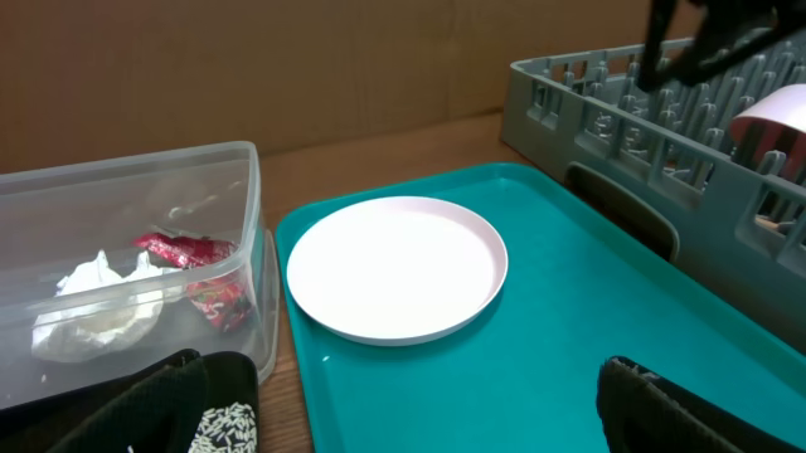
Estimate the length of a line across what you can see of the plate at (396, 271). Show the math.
Physical size ≈ 18.2 cm
Edge pixels: (287, 271), (506, 271)
Apparent size = 506 − 287 = 219 px
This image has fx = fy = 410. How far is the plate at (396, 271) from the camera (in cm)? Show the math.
Distance = focal length × physical size ÷ apparent size = 410 × 18.2 ÷ 219 = 34.1 cm
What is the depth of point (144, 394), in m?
0.073
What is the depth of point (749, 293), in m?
0.302
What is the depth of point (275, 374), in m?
0.286
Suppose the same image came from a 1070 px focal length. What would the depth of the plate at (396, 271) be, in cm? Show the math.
Distance = focal length × physical size ÷ apparent size = 1070 × 18.2 ÷ 219 = 88.9 cm
